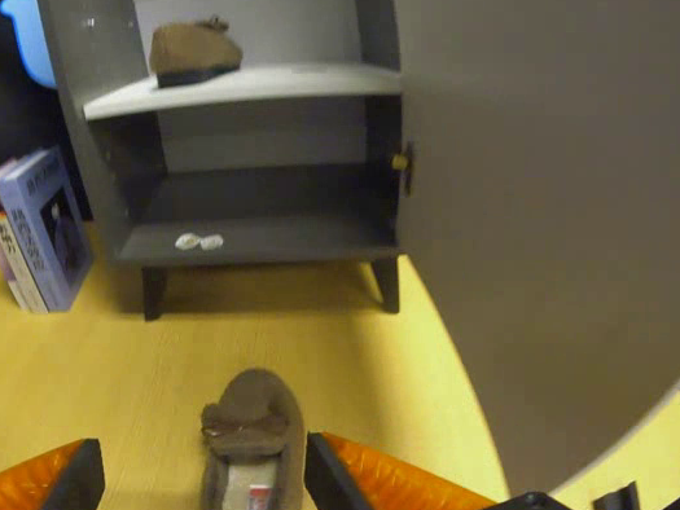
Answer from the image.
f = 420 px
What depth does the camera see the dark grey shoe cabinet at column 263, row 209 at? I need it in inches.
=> 22.6
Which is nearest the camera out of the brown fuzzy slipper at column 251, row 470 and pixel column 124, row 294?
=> brown fuzzy slipper at column 251, row 470
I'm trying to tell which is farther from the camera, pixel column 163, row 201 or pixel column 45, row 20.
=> pixel column 163, row 201
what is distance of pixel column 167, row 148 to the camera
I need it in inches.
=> 27.4
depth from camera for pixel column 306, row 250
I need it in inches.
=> 18.8
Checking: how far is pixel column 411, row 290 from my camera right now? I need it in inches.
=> 24.1
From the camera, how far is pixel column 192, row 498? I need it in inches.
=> 12.3
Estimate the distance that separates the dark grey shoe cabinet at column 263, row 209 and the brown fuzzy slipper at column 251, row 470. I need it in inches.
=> 15.1
